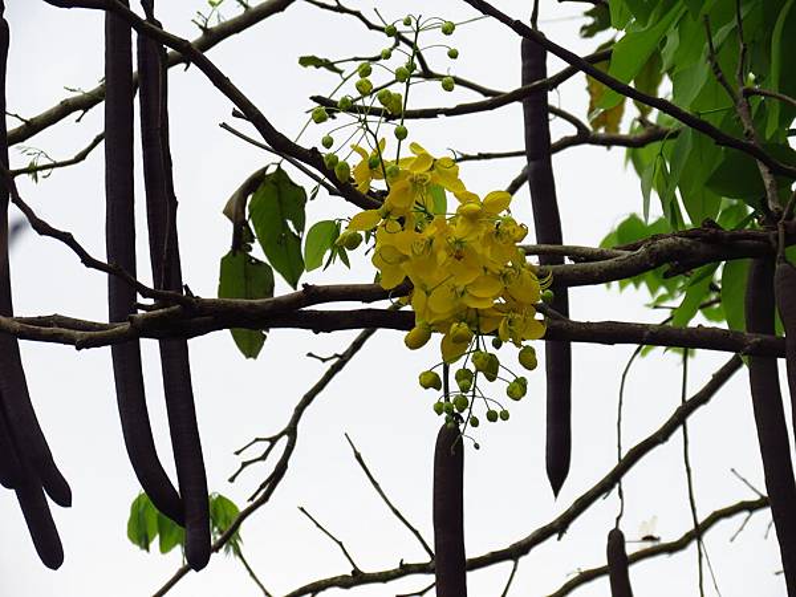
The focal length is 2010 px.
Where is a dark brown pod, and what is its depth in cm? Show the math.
Position in the image: (170, 281)
Opposite edges: (146, 3), (198, 568)
Size in pixels = √((198 − 146)² + (568 − 3)²) = 567 px
Real size ≈ 42.9 cm
Distance = focal length × real size / size in pixels = 2010 × 42.9 / 567 = 152.1 cm
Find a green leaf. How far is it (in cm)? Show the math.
Position in the image: (277, 222)
Opposite edges: (273, 171), (291, 285)
Size in pixels = √((291 − 273)² + (285 − 171)²) = 115 px
Real size ≈ 11.8 cm
Distance = focal length × real size / size in pixels = 2010 × 11.8 / 115 = 206.2 cm
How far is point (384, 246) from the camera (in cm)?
142.3
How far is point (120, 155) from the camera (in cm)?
155.8
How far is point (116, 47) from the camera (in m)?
1.599
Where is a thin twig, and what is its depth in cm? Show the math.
Position in the image: (386, 499)
Opposite edges: (345, 434), (433, 559)
Size in pixels = √((433 − 345)² + (559 − 434)²) = 153 px
Real size ≈ 15.5 cm
Distance = focal length × real size / size in pixels = 2010 × 15.5 / 153 = 203.6 cm
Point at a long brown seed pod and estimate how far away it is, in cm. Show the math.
Position in the image: (549, 235)
Opposite edges: (530, 40), (557, 494)
Size in pixels = √((557 − 530)² + (494 − 40)²) = 455 px
Real size ≈ 39.6 cm
Distance = focal length × real size / size in pixels = 2010 × 39.6 / 455 = 174.9 cm
